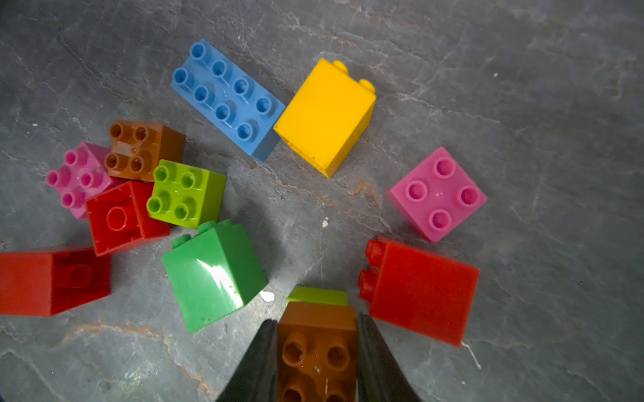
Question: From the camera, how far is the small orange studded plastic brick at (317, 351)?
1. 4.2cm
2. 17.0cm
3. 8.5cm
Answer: 3

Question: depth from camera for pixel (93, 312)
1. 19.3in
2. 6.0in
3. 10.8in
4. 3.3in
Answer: 2

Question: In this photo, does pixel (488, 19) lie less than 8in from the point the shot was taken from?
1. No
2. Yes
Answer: 2

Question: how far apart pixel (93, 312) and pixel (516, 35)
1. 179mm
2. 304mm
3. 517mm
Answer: 2

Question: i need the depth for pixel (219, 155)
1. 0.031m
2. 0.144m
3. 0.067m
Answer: 2

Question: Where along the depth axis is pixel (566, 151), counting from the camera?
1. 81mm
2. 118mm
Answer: 2

